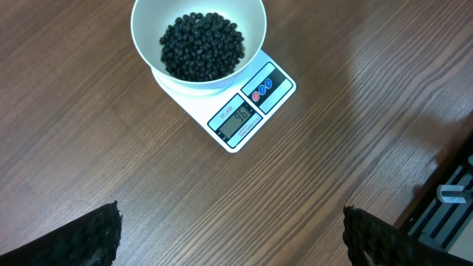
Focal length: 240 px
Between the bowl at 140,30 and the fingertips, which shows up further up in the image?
The bowl at 140,30.
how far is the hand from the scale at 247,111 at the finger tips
27.7 centimetres.
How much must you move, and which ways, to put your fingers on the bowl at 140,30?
Left by 12.2 centimetres / up by 5.6 centimetres / forward by 25.6 centimetres.
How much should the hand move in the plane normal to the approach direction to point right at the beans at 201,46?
Left by 5.1 centimetres / up by 3.4 centimetres.
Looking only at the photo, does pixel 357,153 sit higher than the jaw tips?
Yes.
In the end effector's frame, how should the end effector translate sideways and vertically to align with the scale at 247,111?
Right by 1.6 centimetres / down by 5.8 centimetres.
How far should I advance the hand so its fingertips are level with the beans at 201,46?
28.9 centimetres.
